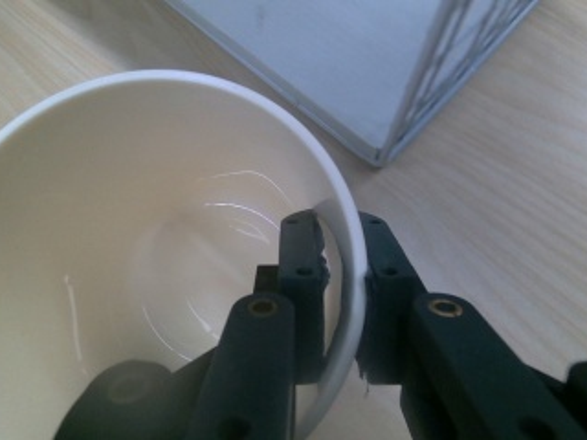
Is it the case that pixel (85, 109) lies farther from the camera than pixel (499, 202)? No.
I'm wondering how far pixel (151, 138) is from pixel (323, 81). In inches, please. 3.9
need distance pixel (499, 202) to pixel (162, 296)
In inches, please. 6.5
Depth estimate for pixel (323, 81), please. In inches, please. 7.8
